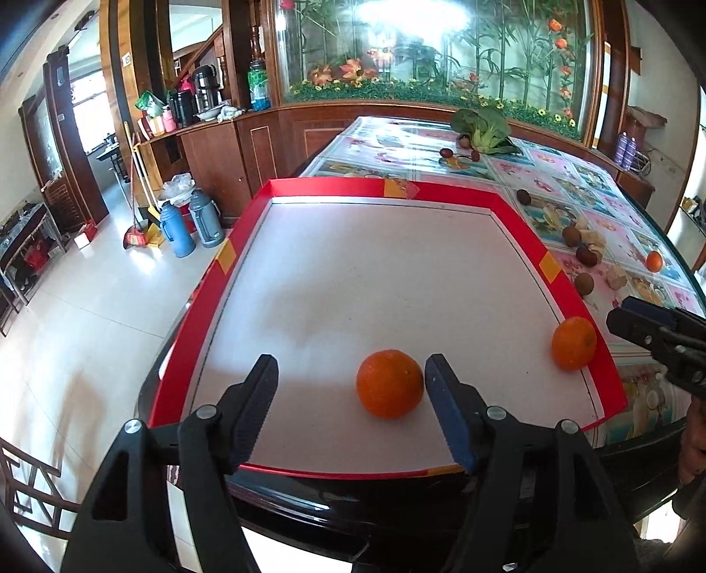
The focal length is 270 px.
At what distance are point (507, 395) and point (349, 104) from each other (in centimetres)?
139.4

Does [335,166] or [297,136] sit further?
[297,136]

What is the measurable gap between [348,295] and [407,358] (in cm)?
7.7

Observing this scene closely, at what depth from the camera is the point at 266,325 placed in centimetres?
17.1

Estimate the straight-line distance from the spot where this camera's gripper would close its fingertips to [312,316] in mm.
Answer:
55

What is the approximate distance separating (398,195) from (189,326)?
0.244 metres

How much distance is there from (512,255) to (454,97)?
1333 millimetres

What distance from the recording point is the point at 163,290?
4.214 feet

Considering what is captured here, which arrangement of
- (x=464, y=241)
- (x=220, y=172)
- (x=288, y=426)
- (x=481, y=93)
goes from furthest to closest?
(x=220, y=172), (x=481, y=93), (x=464, y=241), (x=288, y=426)

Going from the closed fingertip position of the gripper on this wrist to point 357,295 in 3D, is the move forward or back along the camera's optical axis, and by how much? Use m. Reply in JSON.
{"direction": "forward", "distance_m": 0.059}

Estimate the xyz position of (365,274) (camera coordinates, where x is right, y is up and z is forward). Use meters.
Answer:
(0.011, 0.012, 0.205)

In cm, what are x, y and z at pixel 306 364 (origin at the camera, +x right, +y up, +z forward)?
(-2.5, -4.3, 15.2)

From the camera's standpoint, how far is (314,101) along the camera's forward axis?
3.820 feet

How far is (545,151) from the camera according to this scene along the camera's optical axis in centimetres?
50.7

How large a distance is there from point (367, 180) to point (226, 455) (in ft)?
0.911

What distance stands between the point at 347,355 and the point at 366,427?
1.77 inches

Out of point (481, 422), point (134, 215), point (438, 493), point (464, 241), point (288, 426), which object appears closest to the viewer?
point (481, 422)

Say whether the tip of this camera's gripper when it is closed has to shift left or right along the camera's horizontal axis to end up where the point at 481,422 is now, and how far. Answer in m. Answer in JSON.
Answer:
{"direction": "right", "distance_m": 0.039}

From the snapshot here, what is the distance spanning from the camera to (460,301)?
0.185 m

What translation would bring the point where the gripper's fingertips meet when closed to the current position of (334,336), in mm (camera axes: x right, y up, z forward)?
(-10, 7, 35)

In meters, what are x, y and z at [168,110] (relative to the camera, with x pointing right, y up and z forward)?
(-1.078, 1.071, 1.066)

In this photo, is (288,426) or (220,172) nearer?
(288,426)

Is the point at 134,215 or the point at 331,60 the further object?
the point at 134,215

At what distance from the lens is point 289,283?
0.646ft

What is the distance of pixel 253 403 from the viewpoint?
80 mm

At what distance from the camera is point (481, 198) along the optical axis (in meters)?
0.267

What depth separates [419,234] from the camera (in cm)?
24.4
